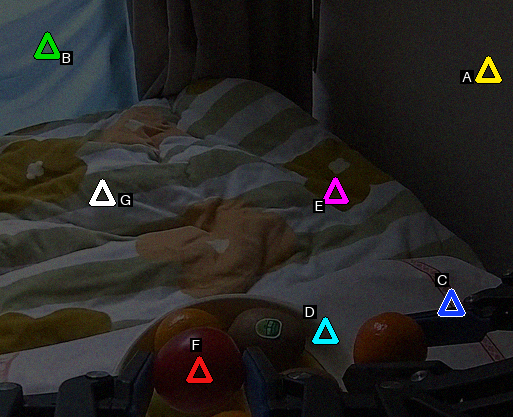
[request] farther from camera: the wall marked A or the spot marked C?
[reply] wall marked A
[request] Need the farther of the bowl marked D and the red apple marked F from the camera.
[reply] bowl
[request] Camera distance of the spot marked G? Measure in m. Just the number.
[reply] 0.805
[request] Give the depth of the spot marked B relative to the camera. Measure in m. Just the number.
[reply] 1.226
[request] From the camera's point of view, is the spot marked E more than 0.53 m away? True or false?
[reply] True.
